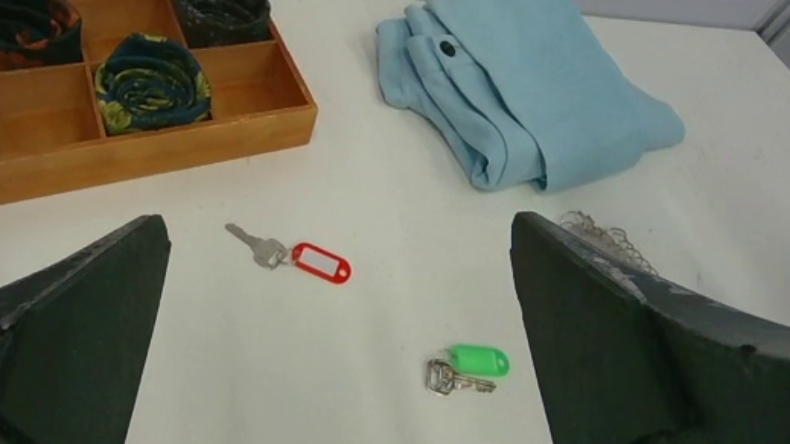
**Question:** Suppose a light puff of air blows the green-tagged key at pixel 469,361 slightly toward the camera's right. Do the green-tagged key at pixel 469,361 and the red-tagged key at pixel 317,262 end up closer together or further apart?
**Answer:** further apart

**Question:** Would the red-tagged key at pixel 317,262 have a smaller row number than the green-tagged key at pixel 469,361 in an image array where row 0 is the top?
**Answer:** yes

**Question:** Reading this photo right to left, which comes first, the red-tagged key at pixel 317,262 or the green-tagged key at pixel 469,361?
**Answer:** the green-tagged key

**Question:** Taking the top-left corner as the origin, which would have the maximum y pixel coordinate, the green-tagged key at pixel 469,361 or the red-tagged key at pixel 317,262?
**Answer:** the green-tagged key

